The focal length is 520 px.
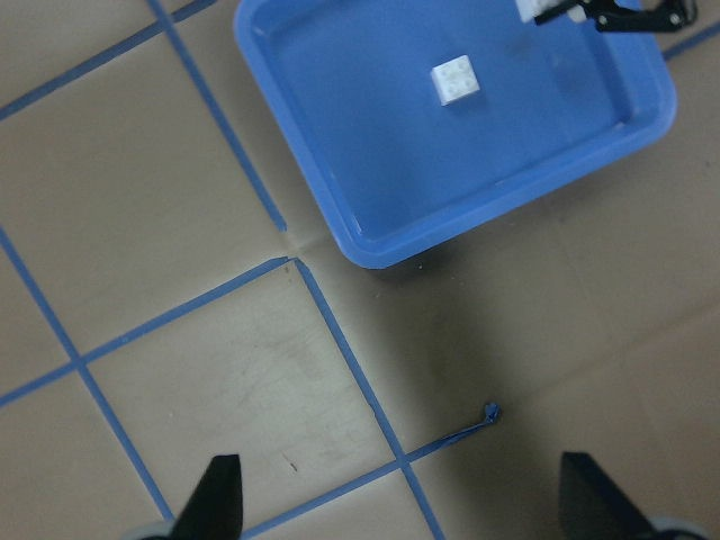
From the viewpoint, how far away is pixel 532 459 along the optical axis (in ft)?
1.76

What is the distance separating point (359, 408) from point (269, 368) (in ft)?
0.33

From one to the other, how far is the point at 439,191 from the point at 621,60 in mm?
206

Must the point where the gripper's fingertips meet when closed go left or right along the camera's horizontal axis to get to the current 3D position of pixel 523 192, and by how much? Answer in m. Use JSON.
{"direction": "right", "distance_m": 0.133}

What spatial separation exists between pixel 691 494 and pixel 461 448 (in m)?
0.25

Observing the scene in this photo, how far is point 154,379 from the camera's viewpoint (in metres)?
0.52

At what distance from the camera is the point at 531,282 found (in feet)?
1.69

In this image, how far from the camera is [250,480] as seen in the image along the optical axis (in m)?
0.53

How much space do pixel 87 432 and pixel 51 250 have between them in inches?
7.28

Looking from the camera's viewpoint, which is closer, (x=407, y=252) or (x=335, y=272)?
(x=407, y=252)

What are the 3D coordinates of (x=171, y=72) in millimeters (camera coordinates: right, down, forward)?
(-177, -185, 483)

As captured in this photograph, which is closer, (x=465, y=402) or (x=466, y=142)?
(x=466, y=142)

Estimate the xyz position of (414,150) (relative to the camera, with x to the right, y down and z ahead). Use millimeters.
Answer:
(49, -116, 495)

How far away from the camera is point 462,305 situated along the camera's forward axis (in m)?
0.52

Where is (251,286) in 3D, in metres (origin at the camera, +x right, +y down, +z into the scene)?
(-0.109, 0.014, 0.509)

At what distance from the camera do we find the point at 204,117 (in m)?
0.49

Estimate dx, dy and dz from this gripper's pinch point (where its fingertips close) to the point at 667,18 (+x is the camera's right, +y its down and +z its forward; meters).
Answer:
(0.195, -0.230, 0.193)

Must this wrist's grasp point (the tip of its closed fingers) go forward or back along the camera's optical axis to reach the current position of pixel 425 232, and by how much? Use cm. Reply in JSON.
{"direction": "forward", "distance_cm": 31.7}

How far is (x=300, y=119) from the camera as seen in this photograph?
0.48 m

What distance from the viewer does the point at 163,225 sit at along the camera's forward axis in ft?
1.64

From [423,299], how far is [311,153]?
0.18m

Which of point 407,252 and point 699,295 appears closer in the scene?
point 407,252

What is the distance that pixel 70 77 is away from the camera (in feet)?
1.58

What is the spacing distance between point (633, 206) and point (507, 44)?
197 millimetres

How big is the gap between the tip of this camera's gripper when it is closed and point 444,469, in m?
0.41
